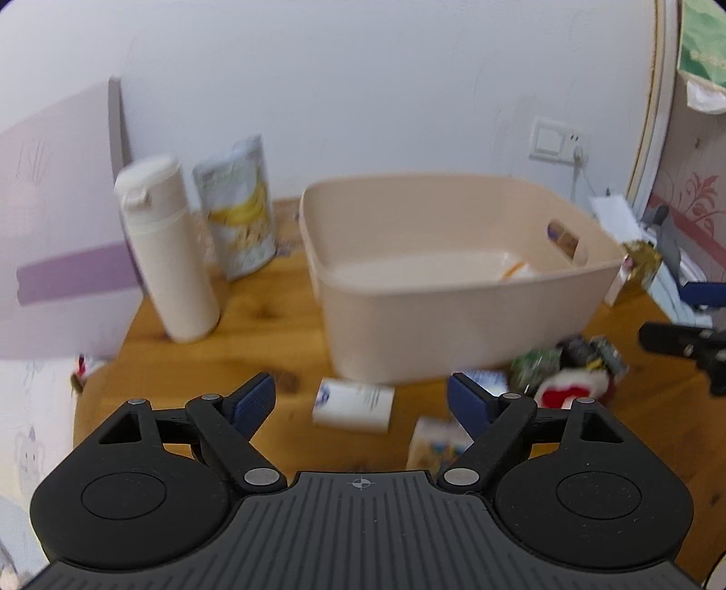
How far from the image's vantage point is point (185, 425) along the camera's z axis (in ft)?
0.279

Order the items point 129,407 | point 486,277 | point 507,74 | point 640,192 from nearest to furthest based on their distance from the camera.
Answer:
point 129,407 → point 486,277 → point 507,74 → point 640,192

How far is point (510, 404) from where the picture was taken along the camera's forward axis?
9.6 centimetres

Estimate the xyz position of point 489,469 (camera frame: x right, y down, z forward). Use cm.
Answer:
(2.7, 3.7, 6.2)

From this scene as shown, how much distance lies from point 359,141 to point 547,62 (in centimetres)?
43.0

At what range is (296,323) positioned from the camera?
1.137 ft

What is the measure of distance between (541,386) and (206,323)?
1.047ft

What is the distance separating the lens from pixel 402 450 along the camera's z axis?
239mm

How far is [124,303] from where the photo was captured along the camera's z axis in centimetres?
53.0

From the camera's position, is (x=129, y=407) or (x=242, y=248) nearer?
(x=129, y=407)

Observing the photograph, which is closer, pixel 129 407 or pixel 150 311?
pixel 129 407

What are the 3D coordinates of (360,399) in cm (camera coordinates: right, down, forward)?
(-0.1, 7.9, 25.9)

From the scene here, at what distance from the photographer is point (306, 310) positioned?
0.362 metres

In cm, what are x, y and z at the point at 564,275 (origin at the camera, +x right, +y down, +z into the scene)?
(14.7, -1.7, 21.6)

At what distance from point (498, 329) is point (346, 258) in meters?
0.213

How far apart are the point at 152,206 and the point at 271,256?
21.6 cm

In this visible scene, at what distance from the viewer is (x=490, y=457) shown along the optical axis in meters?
0.067

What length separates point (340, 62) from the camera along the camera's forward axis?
1.506 ft

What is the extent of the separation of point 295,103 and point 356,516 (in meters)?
0.581

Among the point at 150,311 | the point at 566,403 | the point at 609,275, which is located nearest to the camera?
the point at 566,403

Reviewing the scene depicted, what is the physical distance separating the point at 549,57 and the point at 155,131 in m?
0.764

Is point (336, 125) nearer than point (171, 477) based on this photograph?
No

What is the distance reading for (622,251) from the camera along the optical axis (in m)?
0.252
